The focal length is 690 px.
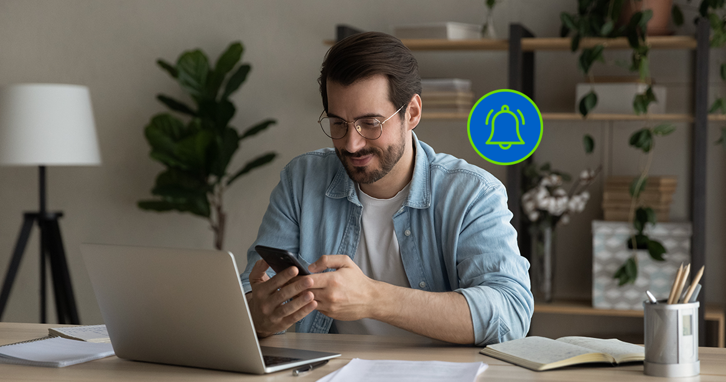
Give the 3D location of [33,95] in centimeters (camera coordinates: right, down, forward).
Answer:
(-143, -41, 299)

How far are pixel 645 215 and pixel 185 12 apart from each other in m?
2.31

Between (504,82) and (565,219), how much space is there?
0.68 metres

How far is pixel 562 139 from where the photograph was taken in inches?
118

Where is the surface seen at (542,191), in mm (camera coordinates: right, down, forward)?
(699, 2, 2688)

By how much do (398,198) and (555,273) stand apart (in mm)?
1532

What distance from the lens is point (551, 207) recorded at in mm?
2687

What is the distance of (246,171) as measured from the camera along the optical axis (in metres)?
3.13

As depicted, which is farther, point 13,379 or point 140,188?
point 140,188

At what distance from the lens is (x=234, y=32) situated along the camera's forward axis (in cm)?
335

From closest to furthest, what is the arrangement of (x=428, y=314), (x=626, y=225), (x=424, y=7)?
(x=428, y=314)
(x=626, y=225)
(x=424, y=7)

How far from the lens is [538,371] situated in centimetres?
112

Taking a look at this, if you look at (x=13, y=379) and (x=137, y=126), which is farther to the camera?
(x=137, y=126)

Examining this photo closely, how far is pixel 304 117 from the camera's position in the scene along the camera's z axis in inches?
129

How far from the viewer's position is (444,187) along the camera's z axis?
1.65m

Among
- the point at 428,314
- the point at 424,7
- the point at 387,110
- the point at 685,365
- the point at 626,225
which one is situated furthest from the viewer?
the point at 424,7

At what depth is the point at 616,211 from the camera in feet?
8.89

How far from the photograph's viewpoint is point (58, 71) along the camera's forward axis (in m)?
3.56

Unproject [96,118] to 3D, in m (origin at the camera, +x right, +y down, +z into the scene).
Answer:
(-1.36, -0.37, 3.53)

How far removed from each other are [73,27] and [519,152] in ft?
7.66

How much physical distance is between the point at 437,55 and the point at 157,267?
224cm

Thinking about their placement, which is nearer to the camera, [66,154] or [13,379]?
[13,379]

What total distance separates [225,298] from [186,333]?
0.12 meters
